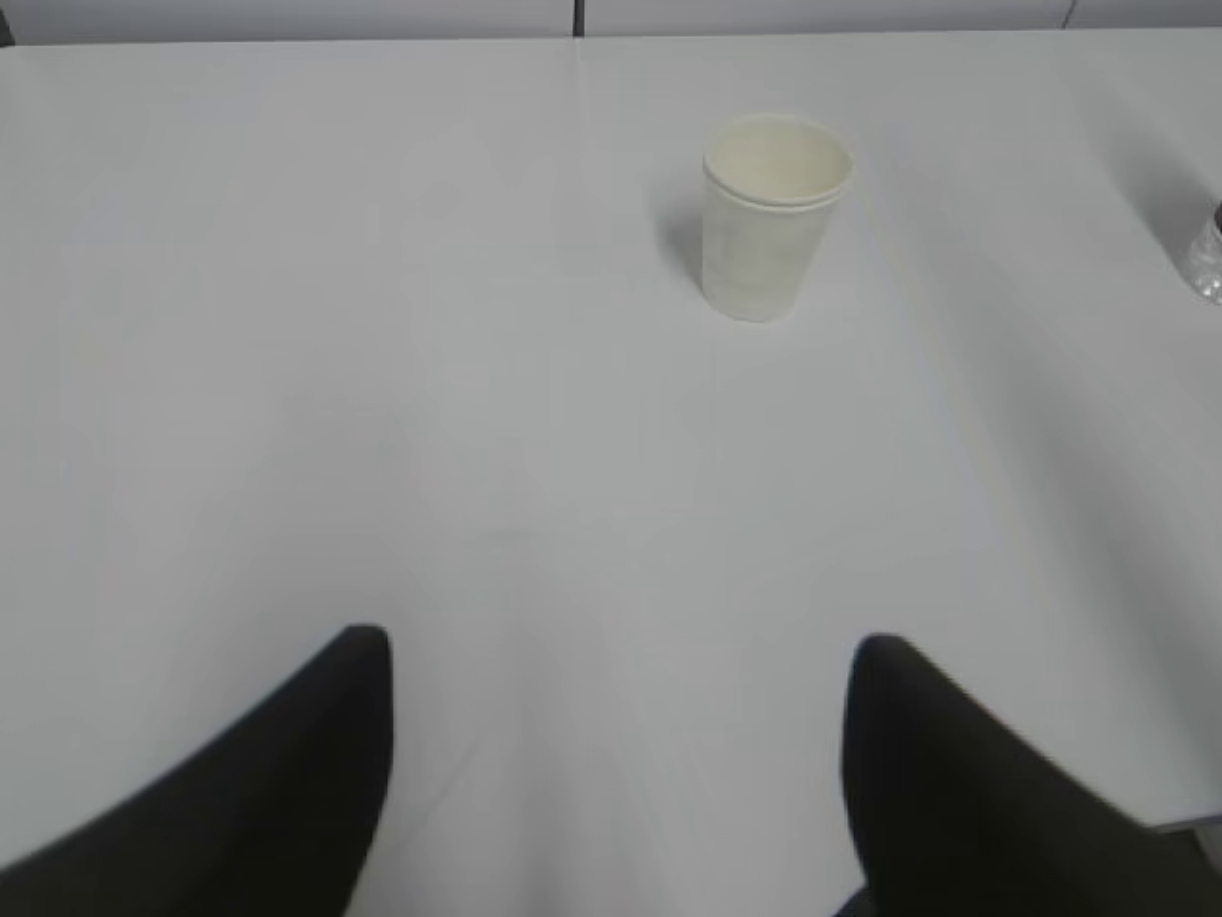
**Question:** Determine the distance from the cup located at column 778, row 170 to the bottle located at column 1203, row 266. Answer in a sentence.
**Answer:** The straight-line distance between the cup located at column 778, row 170 and the bottle located at column 1203, row 266 is 24.7 cm.

**Question:** What's the cup located at column 778, row 170's width? Answer in a sentence.
**Answer:** To grasp the cup located at column 778, row 170, the gripper must open about 5.9 cm.

**Question:** What would the cup located at column 778, row 170 measure tip to tip? Answer in a sentence.
**Answer:** Physically, the cup located at column 778, row 170 is about 10.1 cm in length.

